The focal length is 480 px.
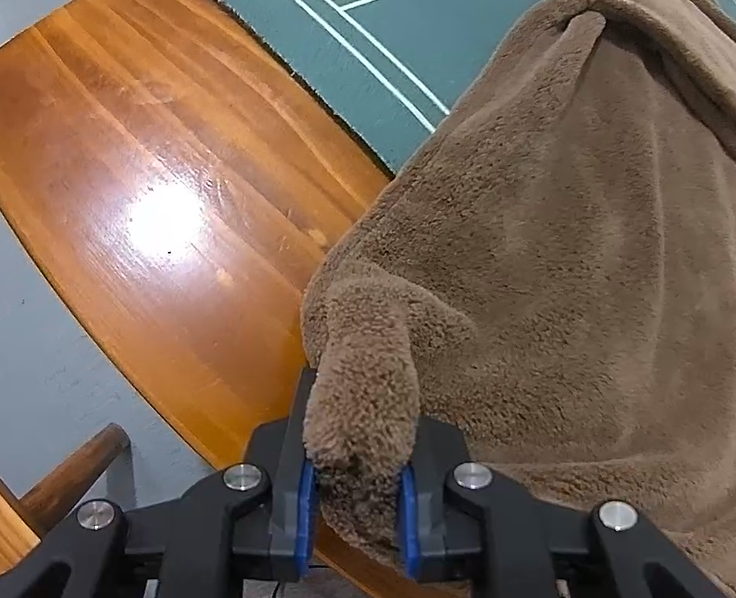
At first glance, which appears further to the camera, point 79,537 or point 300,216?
point 300,216

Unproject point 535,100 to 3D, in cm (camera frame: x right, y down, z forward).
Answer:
(7.4, -8.5, 18.8)

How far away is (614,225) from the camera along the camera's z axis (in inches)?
7.58

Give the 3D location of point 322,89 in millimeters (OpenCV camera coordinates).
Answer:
(-19, -88, 189)

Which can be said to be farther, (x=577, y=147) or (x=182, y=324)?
(x=577, y=147)

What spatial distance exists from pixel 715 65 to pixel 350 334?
0.31m

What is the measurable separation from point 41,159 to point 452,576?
0.624ft

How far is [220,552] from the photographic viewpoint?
6.2cm

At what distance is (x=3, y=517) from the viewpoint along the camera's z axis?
0.35m

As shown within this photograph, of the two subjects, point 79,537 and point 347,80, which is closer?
point 79,537

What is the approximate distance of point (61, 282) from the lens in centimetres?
14.3

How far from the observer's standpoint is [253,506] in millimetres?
75

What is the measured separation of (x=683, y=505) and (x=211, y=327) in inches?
7.87

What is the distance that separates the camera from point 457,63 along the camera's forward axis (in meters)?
0.22

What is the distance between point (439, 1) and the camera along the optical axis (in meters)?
0.23

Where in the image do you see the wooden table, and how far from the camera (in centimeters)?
(144, 165), 16.3 centimeters

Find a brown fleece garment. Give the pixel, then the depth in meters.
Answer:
(615, 275), 0.184 meters

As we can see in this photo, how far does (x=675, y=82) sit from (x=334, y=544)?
0.32 metres

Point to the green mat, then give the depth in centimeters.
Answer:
(364, 40), 20.5 centimeters

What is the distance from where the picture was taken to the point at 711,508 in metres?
0.16
